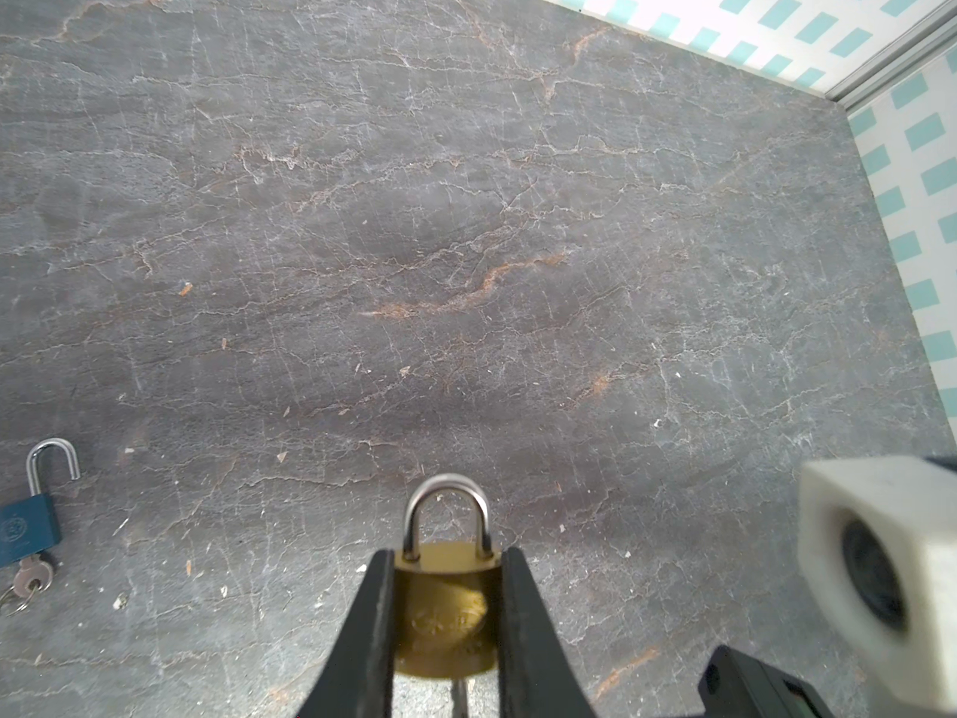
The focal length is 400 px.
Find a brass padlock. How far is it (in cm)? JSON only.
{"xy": [447, 577], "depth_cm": 8.1}
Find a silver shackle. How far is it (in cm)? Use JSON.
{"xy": [48, 442], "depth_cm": 20.1}
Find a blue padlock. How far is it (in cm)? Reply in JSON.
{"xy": [21, 527], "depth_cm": 18.7}
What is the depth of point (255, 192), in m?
0.271
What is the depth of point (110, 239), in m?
0.239
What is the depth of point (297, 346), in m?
0.254
